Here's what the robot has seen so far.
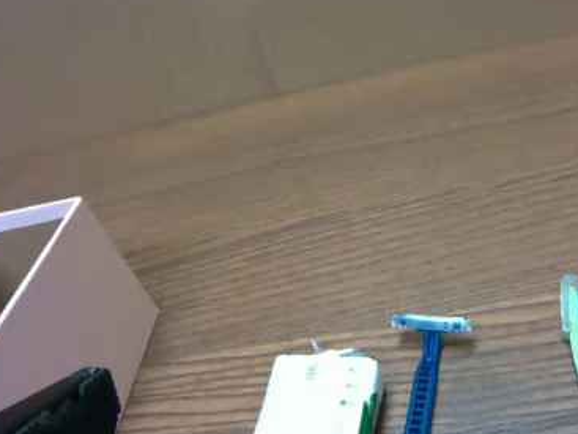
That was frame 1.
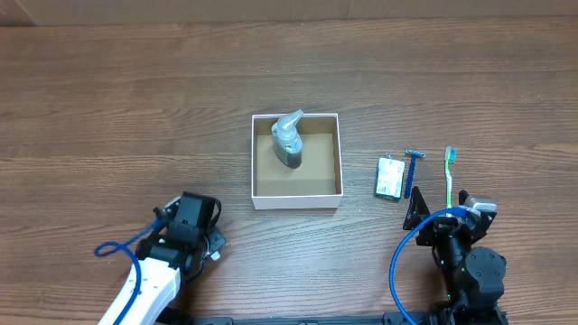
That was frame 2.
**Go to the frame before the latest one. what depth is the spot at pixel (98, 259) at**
Approximately 319 millimetres.

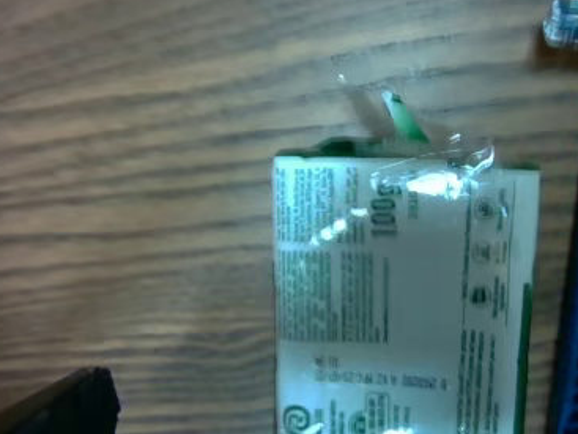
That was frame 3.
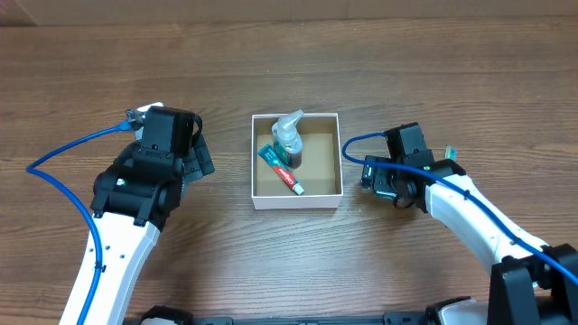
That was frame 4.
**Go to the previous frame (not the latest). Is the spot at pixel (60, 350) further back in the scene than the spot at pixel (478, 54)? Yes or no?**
yes

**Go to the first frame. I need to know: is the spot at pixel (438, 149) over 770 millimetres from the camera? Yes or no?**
no

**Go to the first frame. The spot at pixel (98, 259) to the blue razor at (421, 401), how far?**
That's roughly 203 millimetres.

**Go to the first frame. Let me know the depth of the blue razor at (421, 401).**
It's 248 millimetres away.

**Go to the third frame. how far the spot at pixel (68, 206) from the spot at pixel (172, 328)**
Approximately 45 millimetres.

